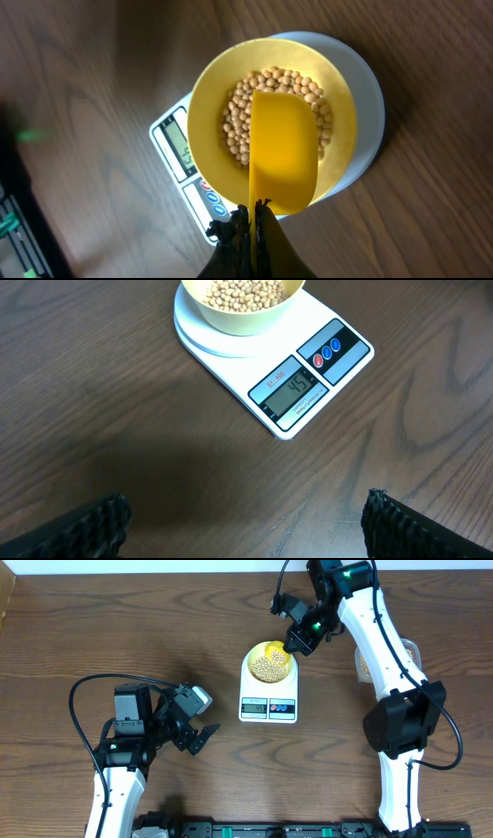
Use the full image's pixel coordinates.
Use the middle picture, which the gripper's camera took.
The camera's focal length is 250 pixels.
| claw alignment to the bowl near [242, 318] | left 0.4cm, up 5.6cm |
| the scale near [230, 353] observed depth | 25.4cm |
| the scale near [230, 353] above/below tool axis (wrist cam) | up 2.0cm |
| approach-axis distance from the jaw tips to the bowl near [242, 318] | 15.8cm |
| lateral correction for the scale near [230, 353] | left |
